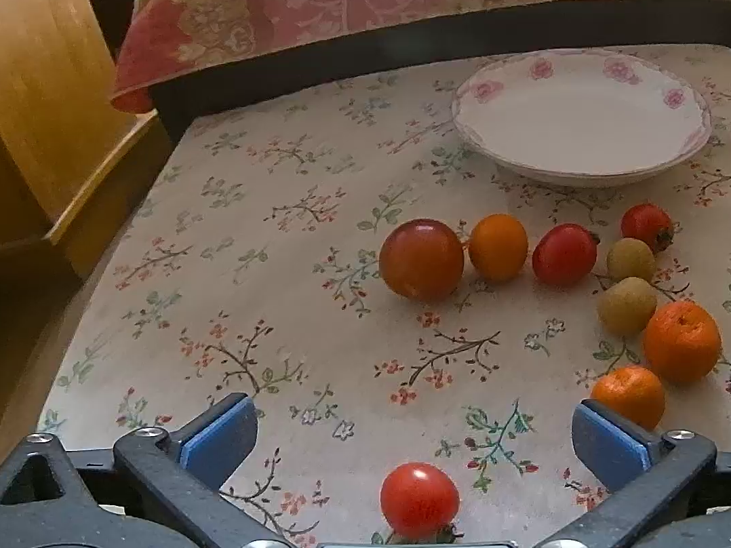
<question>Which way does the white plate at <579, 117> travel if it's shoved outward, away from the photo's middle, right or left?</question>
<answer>right</answer>
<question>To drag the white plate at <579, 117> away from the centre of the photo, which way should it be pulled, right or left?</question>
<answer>right</answer>
